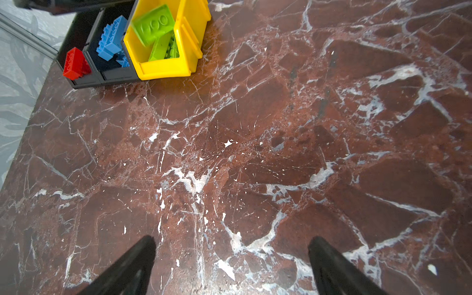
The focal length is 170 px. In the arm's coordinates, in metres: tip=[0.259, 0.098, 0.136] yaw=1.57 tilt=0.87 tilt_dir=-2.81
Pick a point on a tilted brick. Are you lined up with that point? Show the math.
Tilted brick: pixel (153, 24)
Where the gripper would land if lowered straight down: (268, 226)
Offset right in the picture ~ -0.172 m
Offset up in the picture ~ 0.312 m
Picture right, in the arm's axes = (cos(yaw), sin(yaw)) = (cos(1.57), sin(1.57)) = (0.001, 1.000)
Picture up, in the arm's axes = (-sin(yaw), cos(yaw)) = (-1.000, 0.001)
Move = offset right * picture right + offset up * picture up = -0.172 * (0.001, 1.000) + 0.312 * (-1.000, 0.001) = (-0.312, -0.172) m
New position = tip + move = (0.259, 0.098) + (-0.312, -0.172) = (-0.053, -0.074) m
Distance to move = sqrt((-0.312)**2 + (-0.172)**2) = 0.356 m
Lined up (within 0.02 m)? 0.356 >= 0.02, so no
